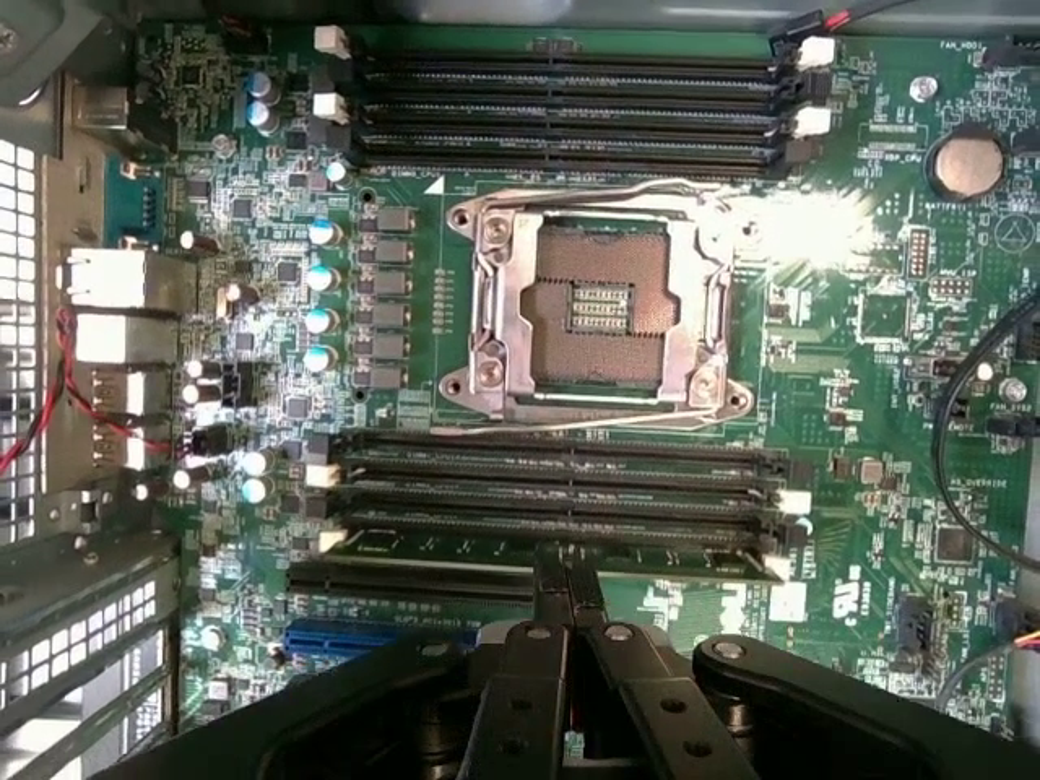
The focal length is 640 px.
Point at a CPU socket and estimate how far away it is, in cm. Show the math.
Location: (593, 311)
Edge pixels: (473, 303), (728, 303)
Size in the image = 728 - 473 = 255 px
Actual size ~ 8.2 cm
Distance = focal length * actual size / size in the image = 640 * 8.2 / 255 = 20.6 cm
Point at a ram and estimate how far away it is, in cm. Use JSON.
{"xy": [650, 558], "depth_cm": 20.6}
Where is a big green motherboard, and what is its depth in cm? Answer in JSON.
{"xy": [845, 374], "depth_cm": 20.7}
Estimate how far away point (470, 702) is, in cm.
9.8
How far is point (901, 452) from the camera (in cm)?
20.8
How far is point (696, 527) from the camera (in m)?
0.211
